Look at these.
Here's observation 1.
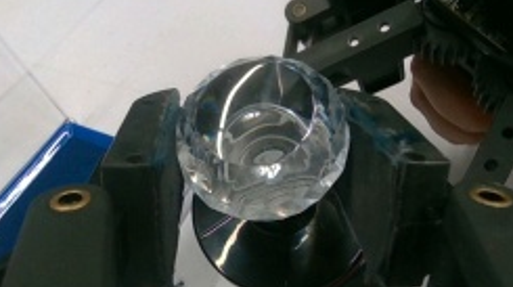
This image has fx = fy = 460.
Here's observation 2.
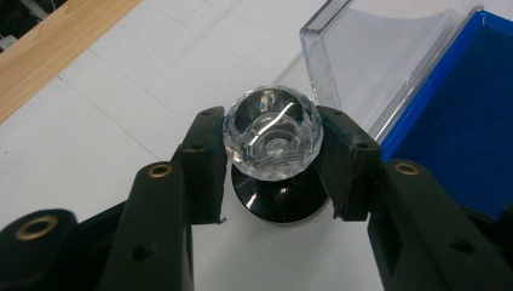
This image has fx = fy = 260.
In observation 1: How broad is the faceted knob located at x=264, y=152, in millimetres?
My estimate is 35 millimetres.
